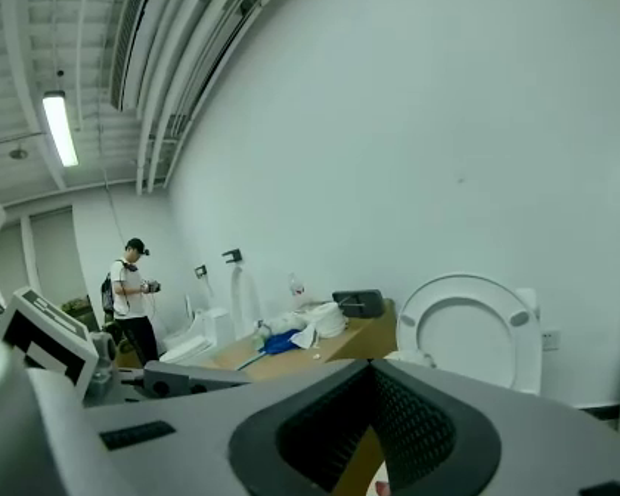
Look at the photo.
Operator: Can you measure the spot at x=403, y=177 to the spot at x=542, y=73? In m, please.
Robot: around 0.589 meters
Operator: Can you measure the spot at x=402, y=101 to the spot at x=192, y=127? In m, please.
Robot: around 2.404 meters
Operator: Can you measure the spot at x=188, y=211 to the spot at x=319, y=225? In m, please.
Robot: around 2.385 meters
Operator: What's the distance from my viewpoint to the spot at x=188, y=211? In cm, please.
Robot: around 282.4 centimeters
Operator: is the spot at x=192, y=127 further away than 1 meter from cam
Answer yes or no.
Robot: yes
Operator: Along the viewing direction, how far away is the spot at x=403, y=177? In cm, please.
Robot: around 73.8 centimeters
